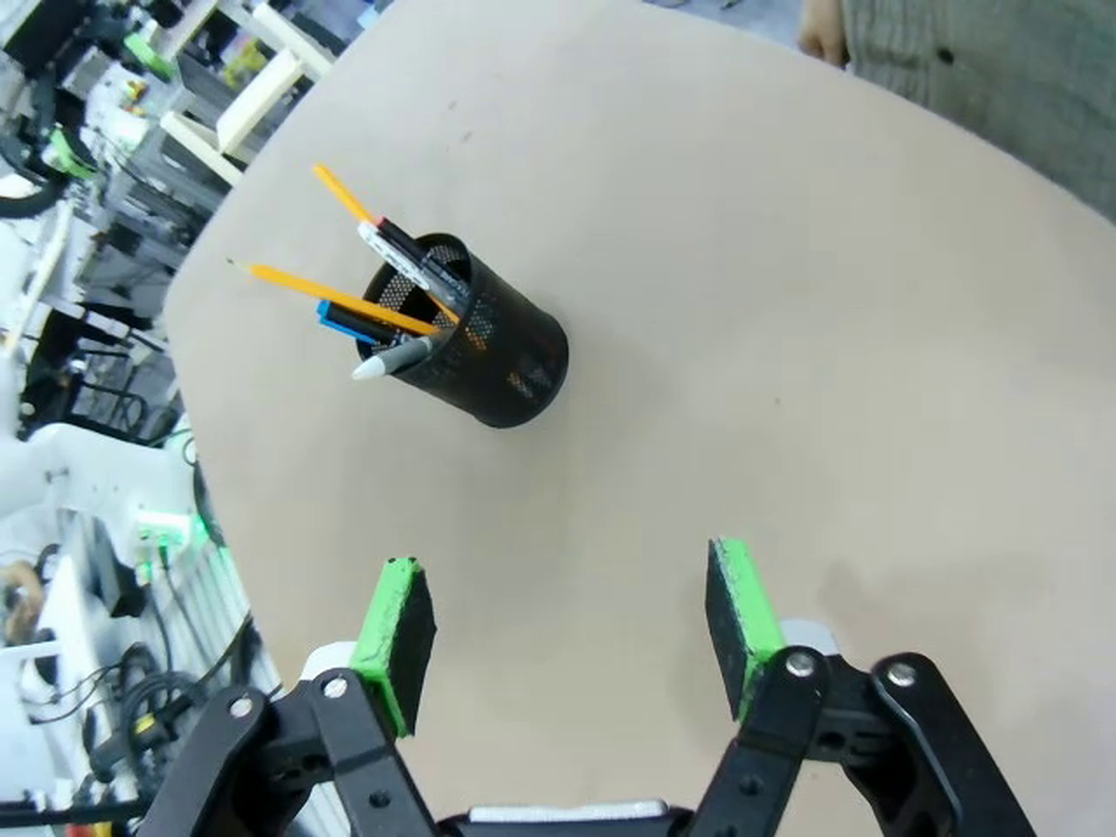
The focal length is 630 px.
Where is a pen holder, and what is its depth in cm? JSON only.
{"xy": [497, 367], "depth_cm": 33.2}
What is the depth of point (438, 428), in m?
0.41
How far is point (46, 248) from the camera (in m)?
1.72
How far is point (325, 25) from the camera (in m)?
2.60
